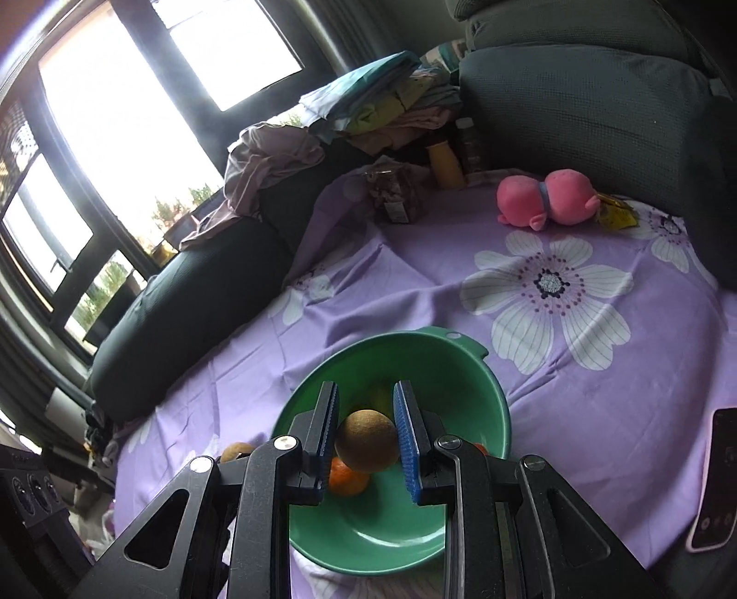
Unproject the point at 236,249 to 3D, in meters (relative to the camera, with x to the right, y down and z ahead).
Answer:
(-0.292, -0.150, 0.577)

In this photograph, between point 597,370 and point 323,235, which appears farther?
point 323,235

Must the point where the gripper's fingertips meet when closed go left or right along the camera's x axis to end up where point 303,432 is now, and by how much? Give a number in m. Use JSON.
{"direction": "left", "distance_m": 0.023}

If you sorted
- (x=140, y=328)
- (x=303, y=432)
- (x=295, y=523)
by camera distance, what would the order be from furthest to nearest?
(x=140, y=328) → (x=295, y=523) → (x=303, y=432)

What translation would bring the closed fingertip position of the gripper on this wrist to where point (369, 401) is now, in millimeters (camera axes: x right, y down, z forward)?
(1, 52, 159)

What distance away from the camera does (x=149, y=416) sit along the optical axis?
1.783ft

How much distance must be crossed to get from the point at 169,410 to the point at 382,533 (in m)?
0.559

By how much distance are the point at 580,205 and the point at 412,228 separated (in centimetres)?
31.7

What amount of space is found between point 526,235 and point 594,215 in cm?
13.6

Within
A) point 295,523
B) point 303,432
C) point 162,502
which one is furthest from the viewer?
point 295,523

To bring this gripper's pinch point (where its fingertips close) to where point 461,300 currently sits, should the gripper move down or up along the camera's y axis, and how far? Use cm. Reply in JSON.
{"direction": "up", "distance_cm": 5.7}

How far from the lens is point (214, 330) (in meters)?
0.590

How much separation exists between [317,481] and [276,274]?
595 millimetres

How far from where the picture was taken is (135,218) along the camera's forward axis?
93.3cm

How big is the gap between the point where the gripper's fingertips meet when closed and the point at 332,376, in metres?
0.153

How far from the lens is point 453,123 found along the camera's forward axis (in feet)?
1.680

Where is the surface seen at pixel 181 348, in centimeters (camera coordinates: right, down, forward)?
(-44.8, 7.7, 57.5)

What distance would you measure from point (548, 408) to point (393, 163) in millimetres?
506

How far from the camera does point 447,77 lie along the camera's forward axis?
1.743 feet

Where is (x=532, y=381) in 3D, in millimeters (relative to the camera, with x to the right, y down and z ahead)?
(159, 62, 237)

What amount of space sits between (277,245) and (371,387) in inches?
17.58

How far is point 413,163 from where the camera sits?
597 mm

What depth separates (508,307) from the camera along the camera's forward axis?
12.21 inches

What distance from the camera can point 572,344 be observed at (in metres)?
0.238

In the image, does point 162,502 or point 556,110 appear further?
point 556,110

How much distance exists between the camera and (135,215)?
932 mm
